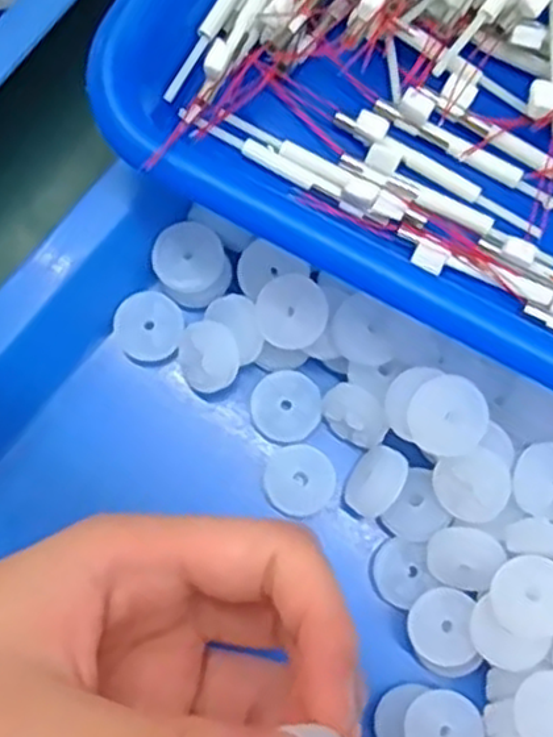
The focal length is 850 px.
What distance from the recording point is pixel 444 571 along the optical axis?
0.777 feet

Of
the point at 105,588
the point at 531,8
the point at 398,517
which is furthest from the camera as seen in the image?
the point at 398,517

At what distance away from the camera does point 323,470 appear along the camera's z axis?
9.83 inches

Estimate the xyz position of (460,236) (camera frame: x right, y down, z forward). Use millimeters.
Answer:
(49, -35, 229)

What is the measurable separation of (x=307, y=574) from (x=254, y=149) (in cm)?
11.9

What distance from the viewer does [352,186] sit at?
8.85 inches

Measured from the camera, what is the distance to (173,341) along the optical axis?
10.24 inches

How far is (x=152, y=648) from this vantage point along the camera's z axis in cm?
19.4

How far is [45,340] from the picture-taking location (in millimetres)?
244

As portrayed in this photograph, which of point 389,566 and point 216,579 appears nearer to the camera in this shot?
point 216,579

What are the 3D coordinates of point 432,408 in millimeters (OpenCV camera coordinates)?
(41, 11, 223)

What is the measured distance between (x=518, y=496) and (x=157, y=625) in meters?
0.104

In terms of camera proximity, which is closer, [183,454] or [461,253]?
[461,253]

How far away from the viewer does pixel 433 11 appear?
9.07 inches

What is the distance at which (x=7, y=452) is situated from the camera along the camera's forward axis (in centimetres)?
25.3

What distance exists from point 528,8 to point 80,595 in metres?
0.183

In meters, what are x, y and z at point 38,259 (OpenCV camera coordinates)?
(-0.067, -0.030, 0.238)

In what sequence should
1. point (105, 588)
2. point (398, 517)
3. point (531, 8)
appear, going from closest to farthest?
point (105, 588)
point (531, 8)
point (398, 517)

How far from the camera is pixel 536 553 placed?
0.737ft

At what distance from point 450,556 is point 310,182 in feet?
0.361

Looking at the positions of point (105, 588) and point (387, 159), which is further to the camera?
point (387, 159)

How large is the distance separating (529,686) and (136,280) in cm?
15.8

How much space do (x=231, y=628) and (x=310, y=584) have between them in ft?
0.125
